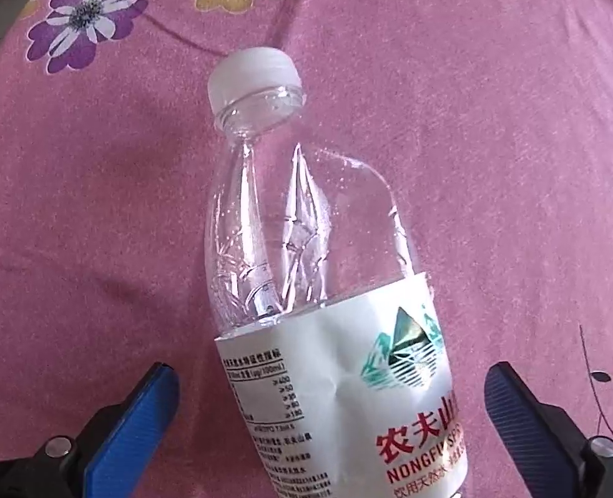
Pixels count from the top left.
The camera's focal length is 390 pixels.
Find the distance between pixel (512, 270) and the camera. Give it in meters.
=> around 0.159 m
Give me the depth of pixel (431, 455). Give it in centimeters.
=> around 9.1 cm
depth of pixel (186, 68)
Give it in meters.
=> around 0.155 m
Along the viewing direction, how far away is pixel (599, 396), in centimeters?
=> around 15.8 cm
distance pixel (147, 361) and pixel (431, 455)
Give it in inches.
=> around 4.3 in
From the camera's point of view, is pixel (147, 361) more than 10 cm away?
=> yep
